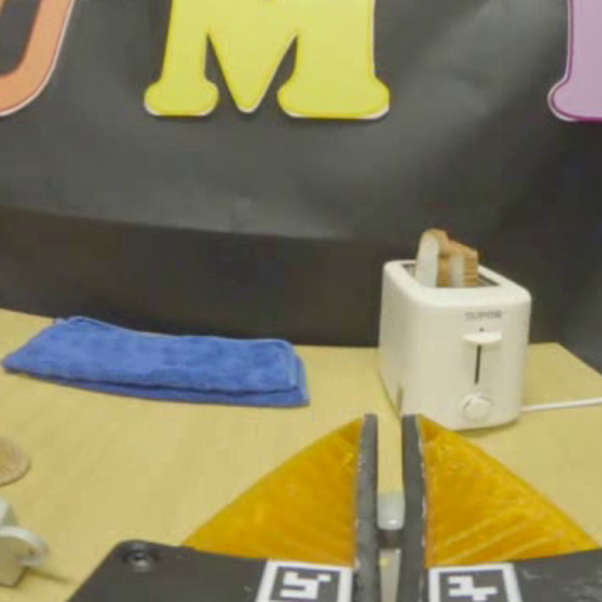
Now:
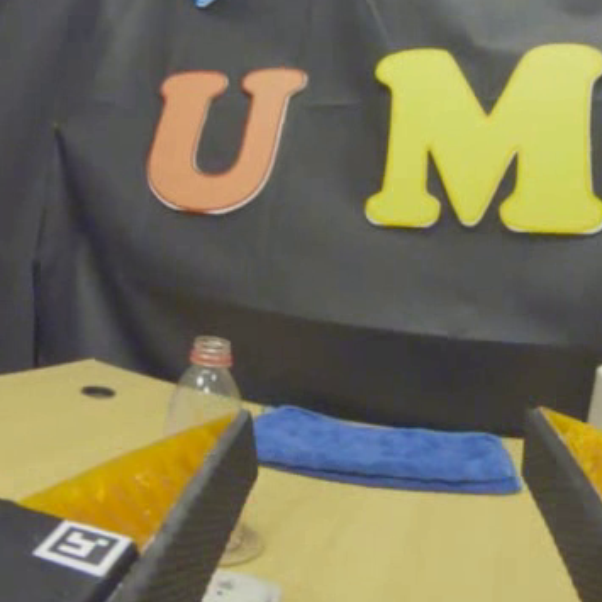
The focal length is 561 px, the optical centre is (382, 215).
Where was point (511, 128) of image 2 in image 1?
[292, 10]
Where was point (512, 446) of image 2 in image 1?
[304, 354]
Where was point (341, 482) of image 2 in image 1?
[121, 390]
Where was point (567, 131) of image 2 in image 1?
[350, 13]
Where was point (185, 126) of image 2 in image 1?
out of view
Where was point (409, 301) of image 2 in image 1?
[186, 197]
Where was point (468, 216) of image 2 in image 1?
[246, 102]
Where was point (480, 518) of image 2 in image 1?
[260, 433]
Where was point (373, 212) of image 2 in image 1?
[152, 102]
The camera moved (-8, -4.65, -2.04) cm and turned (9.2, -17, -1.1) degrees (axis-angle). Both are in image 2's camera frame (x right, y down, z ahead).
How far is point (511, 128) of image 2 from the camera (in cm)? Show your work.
In image 1: (292, 10)
Lens distortion: too large to triangulate
Depth ≈ 76.6 cm
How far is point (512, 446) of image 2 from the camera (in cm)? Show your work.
In image 1: (304, 354)
Lens distortion: too large to triangulate
Depth ≈ 71.1 cm
